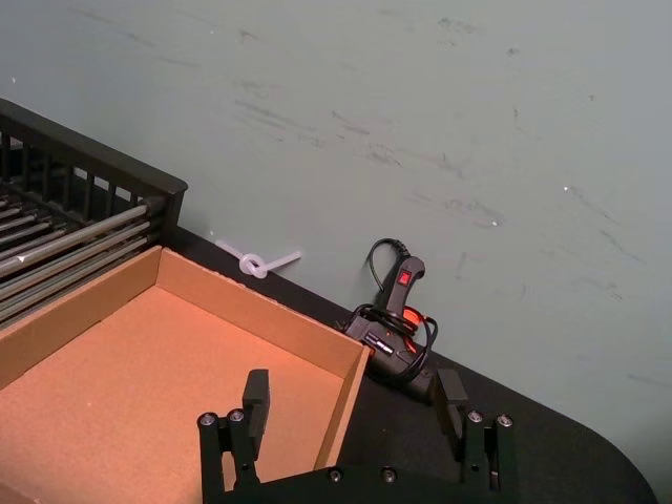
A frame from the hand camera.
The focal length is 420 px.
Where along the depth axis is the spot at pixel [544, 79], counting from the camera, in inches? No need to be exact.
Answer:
roughly 13 inches
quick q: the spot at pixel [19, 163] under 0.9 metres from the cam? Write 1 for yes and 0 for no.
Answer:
1
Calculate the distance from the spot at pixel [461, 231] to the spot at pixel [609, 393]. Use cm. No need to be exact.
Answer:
roughly 21 centimetres
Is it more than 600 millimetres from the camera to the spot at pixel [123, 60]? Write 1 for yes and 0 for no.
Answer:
0
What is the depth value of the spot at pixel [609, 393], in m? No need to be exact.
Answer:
roughly 0.39 metres
